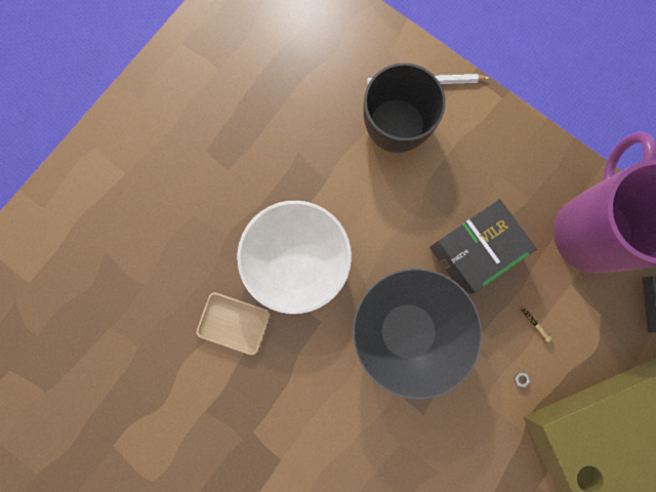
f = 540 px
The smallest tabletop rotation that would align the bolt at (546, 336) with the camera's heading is 37 degrees.
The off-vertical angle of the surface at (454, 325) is 39 degrees.
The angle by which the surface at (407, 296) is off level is 44 degrees.
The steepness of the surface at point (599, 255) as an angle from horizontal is 89 degrees.
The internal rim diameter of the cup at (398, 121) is 0.073 m.
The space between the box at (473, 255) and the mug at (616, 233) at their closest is 0.035 m.
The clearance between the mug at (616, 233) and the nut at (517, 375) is 0.121 m.
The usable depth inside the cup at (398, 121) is 0.064 m.
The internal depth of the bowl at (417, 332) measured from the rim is 0.055 m.
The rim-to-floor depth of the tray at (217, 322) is 0.008 m.
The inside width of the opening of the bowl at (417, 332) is 0.115 m.
